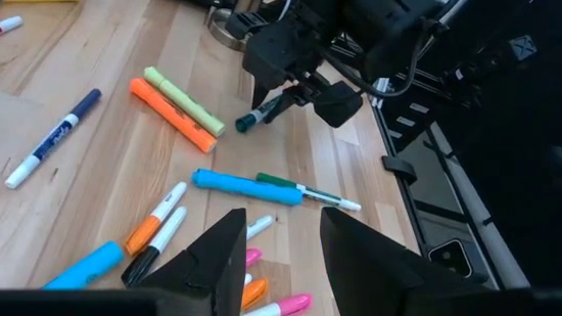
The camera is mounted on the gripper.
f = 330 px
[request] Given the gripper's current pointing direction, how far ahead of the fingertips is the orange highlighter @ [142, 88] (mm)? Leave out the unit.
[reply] 285
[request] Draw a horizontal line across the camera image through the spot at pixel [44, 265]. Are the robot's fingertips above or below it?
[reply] above
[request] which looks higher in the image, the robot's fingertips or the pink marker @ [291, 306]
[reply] the robot's fingertips
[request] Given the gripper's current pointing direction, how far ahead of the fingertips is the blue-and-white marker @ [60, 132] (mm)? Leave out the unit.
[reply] 201
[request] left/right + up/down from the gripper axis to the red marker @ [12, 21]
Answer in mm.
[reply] left 283, up 82
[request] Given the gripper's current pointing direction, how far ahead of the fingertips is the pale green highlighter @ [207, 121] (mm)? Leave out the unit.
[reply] 278
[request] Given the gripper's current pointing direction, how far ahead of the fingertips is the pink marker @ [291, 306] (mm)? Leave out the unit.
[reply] 133
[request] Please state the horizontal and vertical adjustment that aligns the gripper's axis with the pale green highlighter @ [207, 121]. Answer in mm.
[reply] left 67, down 25
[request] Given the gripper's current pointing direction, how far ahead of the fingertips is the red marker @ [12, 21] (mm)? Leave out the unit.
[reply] 300
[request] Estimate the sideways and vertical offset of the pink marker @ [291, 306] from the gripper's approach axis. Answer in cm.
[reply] right 2.0, down 15.7
